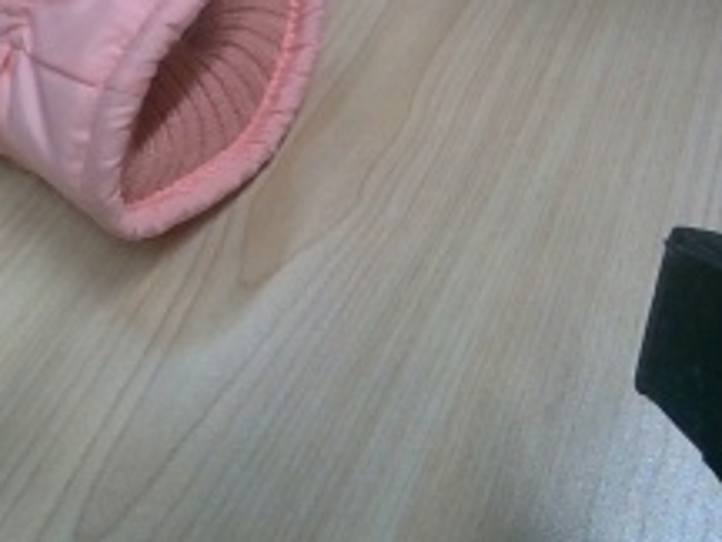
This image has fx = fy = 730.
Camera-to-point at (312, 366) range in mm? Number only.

140

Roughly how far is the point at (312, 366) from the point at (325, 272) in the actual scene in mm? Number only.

22

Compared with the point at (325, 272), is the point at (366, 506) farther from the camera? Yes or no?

No

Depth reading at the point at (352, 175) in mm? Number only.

169

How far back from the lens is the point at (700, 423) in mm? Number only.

92

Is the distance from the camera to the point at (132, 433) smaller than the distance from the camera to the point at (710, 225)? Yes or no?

Yes

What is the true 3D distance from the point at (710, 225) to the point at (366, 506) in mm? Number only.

92

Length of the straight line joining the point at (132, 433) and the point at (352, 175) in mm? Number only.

76

